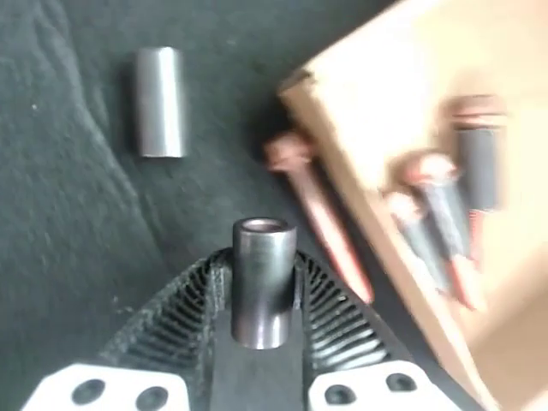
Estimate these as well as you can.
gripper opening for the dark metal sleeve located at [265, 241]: 20 mm.
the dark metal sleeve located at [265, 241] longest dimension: 41 mm.
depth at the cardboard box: 189 mm.
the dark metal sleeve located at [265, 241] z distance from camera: 116 mm.
